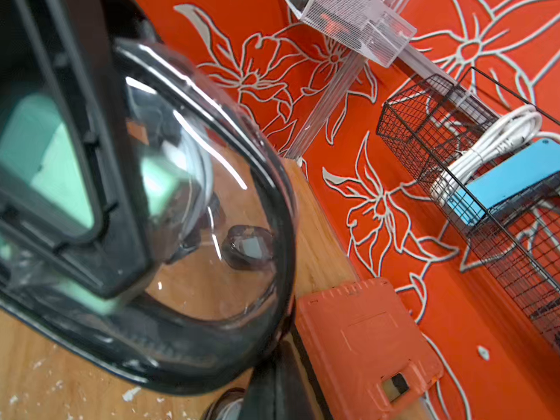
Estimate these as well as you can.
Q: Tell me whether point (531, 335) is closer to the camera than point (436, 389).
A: yes
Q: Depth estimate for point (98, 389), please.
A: 0.318 m
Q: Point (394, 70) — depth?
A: 0.667 m
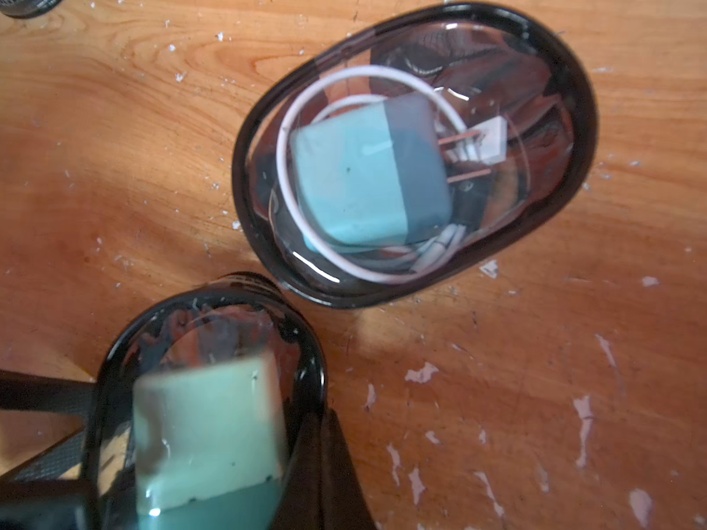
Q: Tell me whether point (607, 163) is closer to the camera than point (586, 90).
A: no
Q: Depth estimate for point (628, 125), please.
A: 0.120 m
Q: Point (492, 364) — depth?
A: 0.113 m
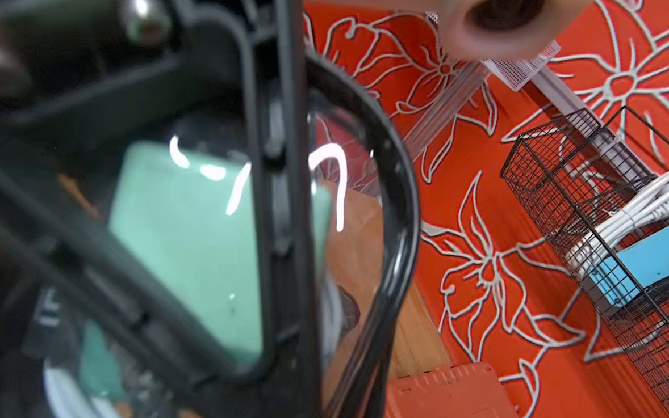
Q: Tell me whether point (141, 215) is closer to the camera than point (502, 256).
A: yes
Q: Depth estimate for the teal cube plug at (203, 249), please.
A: 0.069 m
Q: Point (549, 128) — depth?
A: 0.620 m
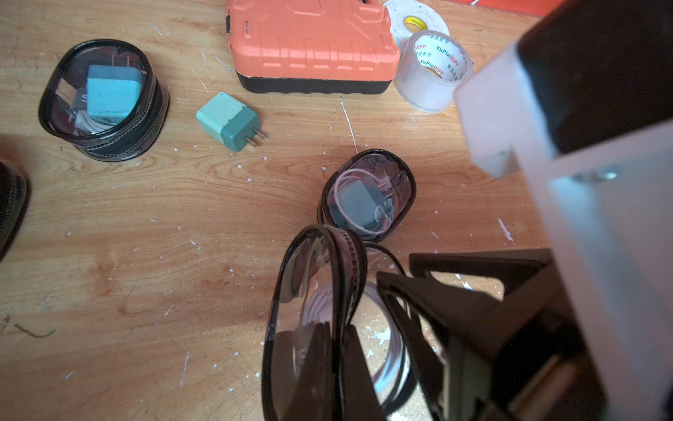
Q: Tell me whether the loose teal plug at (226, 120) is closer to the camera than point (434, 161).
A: yes
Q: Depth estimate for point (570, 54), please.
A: 0.052 m
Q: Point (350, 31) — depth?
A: 0.271 m
